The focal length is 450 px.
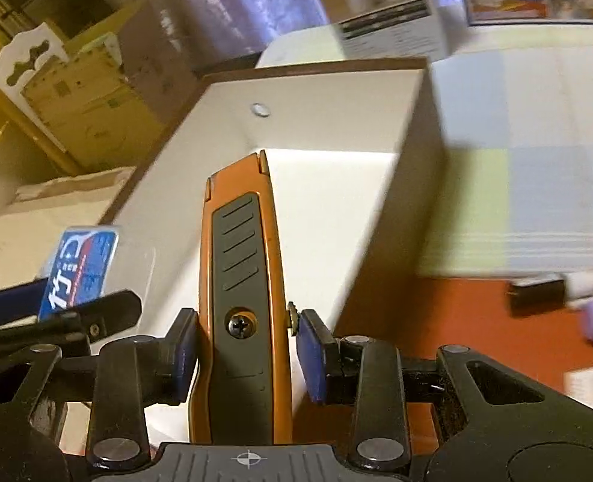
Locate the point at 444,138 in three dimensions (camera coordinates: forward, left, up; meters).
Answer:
(0.405, -0.143, 0.095)

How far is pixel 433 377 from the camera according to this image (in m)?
0.089

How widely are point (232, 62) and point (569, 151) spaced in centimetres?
159.9

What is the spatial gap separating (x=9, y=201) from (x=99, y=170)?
18.76 inches

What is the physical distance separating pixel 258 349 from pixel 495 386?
0.068 metres

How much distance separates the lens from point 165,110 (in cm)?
115.1

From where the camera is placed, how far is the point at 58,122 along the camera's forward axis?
117.1cm

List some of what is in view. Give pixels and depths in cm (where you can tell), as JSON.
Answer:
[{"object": "white box", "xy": [375, 204]}, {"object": "orange utility knife", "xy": [239, 277], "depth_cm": 13.8}]

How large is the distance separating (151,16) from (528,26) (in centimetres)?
99.5

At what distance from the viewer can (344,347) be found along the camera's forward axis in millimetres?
103

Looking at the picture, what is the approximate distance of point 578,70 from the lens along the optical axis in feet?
1.365

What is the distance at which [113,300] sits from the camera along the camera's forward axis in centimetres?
19.5

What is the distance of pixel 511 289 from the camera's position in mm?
305

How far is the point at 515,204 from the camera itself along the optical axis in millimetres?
366

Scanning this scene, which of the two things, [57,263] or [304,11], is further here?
[304,11]

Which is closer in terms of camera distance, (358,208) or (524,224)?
(524,224)

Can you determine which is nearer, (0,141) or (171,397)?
(171,397)

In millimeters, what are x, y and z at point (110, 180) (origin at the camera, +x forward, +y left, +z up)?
(1201, 530, 170)
